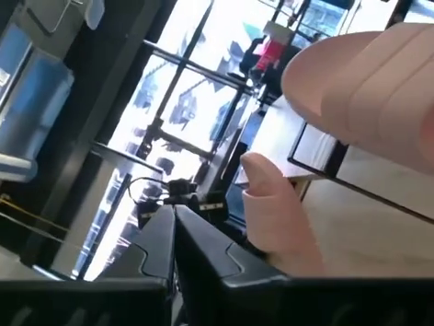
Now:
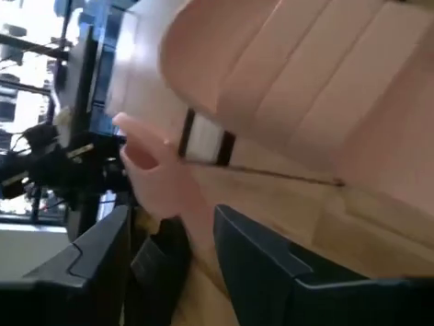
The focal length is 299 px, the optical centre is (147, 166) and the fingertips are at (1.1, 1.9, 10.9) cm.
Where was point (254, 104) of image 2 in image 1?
[346, 100]
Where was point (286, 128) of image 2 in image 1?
[373, 113]
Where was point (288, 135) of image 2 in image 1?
[376, 121]
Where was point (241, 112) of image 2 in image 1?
[338, 111]
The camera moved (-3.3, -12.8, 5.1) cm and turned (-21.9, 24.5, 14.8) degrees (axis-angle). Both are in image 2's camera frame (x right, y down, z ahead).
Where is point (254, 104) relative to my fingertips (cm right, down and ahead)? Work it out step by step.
Same point in image 1: (346, 100)
Lens distortion: small
Corrected for the turn = (346, 100) rotated by (21.9, -24.5, -14.8) degrees = (178, -51)
Disparity in y = -51 - 104 = -155 px
Pixels from centre = -51 - 166 = -217 px
Depth = (focal length * move down - pixels from centre * move ahead) / disparity = (299 * (-12.8) - (-217) * 5.1) / (-155) = (-3827.2 - (-1106.7)) / (-155) = -2720.5 / (-155) = 17.6 cm
Right of the camera = (x - centre x) * depth / focal length = (254 - 147) * 17.6 / 299 = 6.3 cm
Down from the camera = (y - centre y) * depth / focal length = (104 - 166) * 17.6 / 299 = -3.6 cm
Offset = (right, down, depth) - fingertips = (6.3, -3.6, 17.6) - (1.1, 1.9, 10.9) = (5.2, -5.5, 6.7) cm
Between the fingers? no
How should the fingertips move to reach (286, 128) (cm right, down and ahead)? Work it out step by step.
Same point in image 1: (373, 113)
Lens distortion: small
Corrected for the turn = (373, 113) rotated by (21.9, -24.5, -14.8) degrees = (201, -38)
Disparity in y = -38 - 128 = -166 px
Pixels from centre = -38 - 166 = -204 px
Depth = (focal length * move down - pixels from centre * move ahead) / disparity = (299 * (-12.8) - (-204) * 5.1) / (-166) = (-3827.2 - (-1040.4)) / (-166) = -2786.8 / (-166) = 16.8 cm
Right of the camera = (x - centre x) * depth / focal length = (286 - 147) * 16.8 / 299 = 7.8 cm
Down from the camera = (y - centre y) * depth / focal length = (128 - 166) * 16.8 / 299 = -2.1 cm
Offset = (right, down, depth) - fingertips = (7.8, -2.1, 16.8) - (1.1, 1.9, 10.9) = (6.7, -4.0, 5.9) cm
Between the fingers? no
